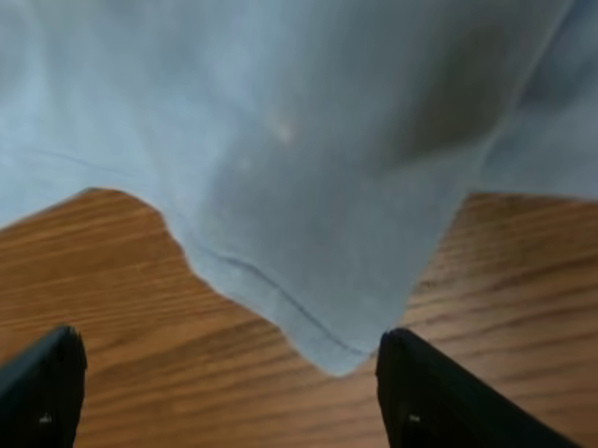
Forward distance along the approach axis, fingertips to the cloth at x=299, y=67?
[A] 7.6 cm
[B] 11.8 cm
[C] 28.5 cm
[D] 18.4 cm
[A] 7.6 cm
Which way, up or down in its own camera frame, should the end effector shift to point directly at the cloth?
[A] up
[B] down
[A] up
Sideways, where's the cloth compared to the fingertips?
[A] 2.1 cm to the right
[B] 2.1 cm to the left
[A] 2.1 cm to the right
